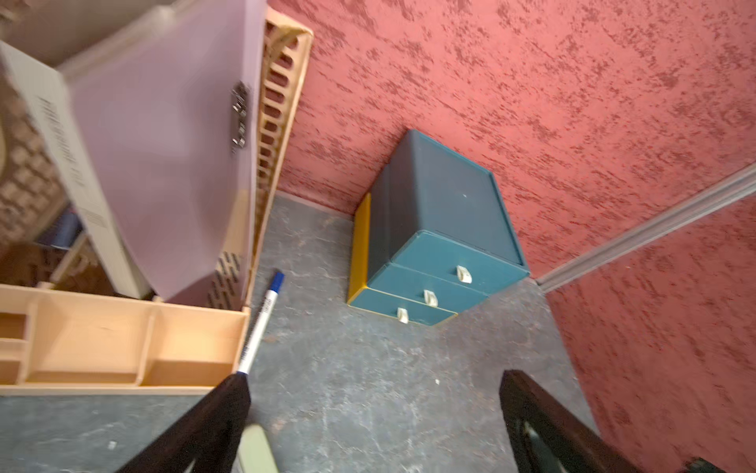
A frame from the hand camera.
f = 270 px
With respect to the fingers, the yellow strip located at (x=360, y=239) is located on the left.
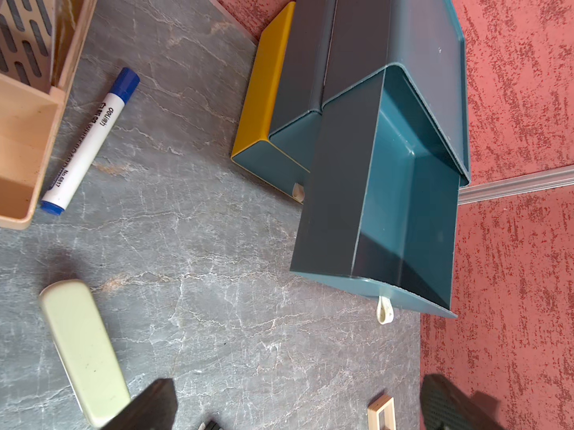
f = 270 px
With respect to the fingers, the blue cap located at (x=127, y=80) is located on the left.
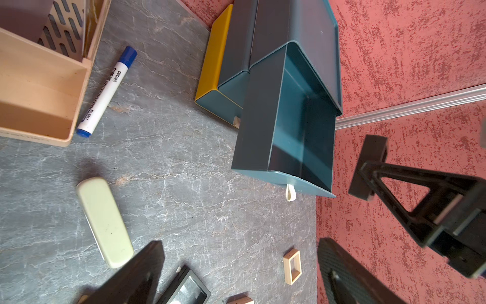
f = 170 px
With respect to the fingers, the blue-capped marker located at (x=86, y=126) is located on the left.
